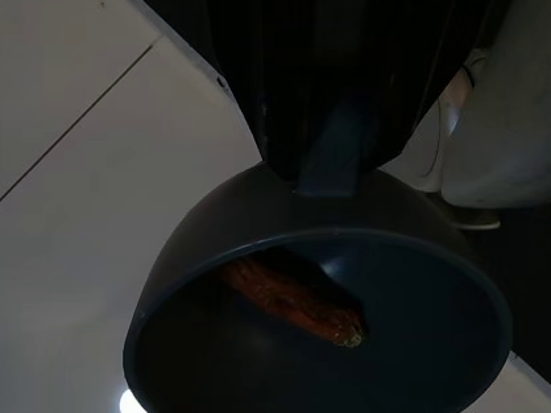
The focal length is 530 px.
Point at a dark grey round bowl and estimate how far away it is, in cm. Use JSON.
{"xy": [230, 376], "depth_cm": 18.9}
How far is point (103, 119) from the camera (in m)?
0.592
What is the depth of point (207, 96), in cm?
59.2
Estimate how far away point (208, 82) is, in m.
0.592
